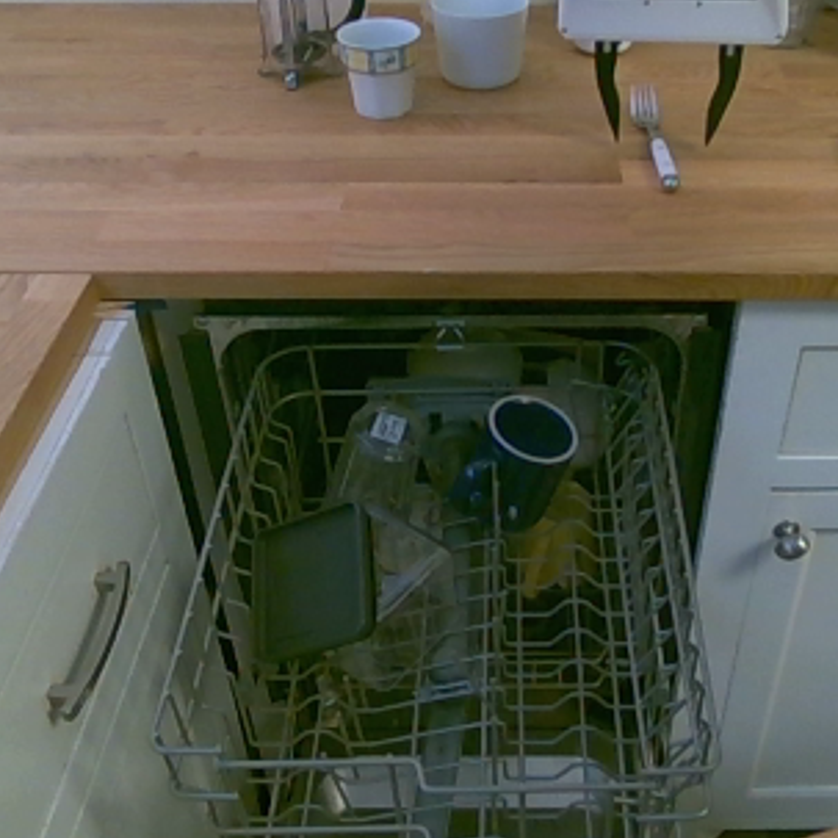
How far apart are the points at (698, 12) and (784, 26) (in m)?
0.07
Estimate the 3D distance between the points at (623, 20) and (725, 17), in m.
0.09
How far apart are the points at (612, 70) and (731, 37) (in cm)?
10.9
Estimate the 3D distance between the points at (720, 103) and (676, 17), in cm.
9.1
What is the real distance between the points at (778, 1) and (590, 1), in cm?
15.9
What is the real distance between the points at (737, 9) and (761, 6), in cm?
2.1
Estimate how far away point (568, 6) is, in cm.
96.5
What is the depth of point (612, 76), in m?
1.00
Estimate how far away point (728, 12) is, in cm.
94.4
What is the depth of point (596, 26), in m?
0.97
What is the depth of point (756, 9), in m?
0.94
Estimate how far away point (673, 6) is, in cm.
95.0
